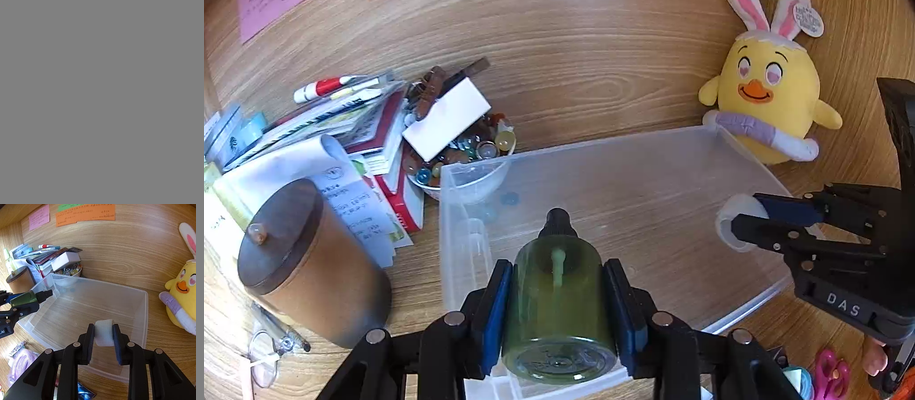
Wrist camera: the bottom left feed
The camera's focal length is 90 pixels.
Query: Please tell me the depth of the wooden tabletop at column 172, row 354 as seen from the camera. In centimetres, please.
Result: The camera is 13.3 centimetres from the wooden tabletop at column 172, row 354.
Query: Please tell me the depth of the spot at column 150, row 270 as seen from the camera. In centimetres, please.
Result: The camera is 24.5 centimetres from the spot at column 150, row 270.
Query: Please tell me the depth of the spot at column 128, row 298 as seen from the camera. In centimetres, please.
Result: The camera is 19.6 centimetres from the spot at column 128, row 298.
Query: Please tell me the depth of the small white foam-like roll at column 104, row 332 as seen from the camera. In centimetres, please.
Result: The camera is 11.3 centimetres from the small white foam-like roll at column 104, row 332.
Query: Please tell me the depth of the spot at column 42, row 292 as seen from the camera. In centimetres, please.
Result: The camera is 16.2 centimetres from the spot at column 42, row 292.
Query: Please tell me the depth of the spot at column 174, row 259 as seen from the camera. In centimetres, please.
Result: The camera is 18.2 centimetres from the spot at column 174, row 259.
